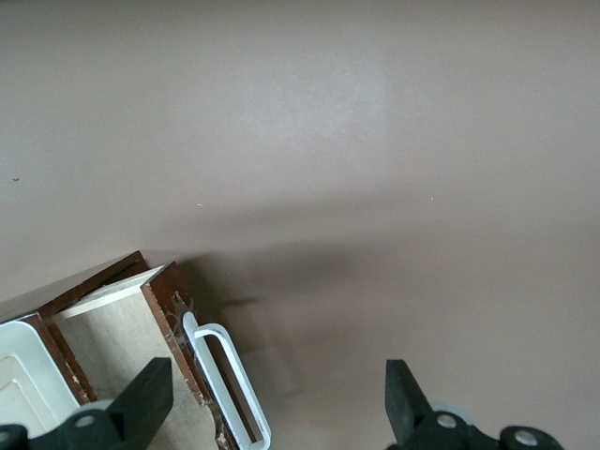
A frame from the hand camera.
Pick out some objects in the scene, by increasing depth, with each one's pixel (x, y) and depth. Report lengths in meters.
- white plastic tray: [35, 395], 0.312 m
- brown wooden drawer cabinet: [97, 346], 0.420 m

